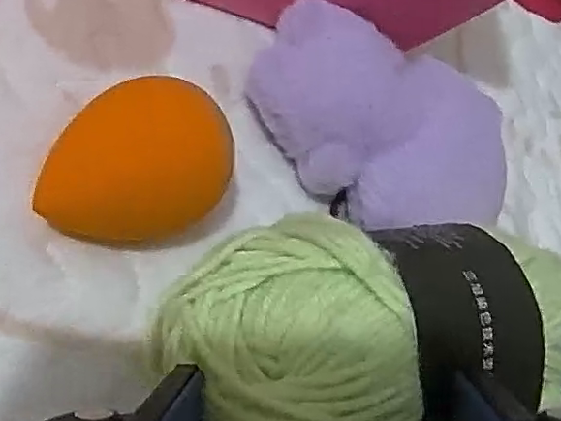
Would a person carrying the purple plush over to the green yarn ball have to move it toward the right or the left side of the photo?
Left
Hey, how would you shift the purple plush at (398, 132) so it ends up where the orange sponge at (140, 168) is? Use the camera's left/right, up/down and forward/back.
Left 64 mm, down 14 mm, back 60 mm
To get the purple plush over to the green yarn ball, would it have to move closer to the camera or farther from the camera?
Closer
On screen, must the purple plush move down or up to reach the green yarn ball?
Down
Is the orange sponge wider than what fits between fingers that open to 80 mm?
No
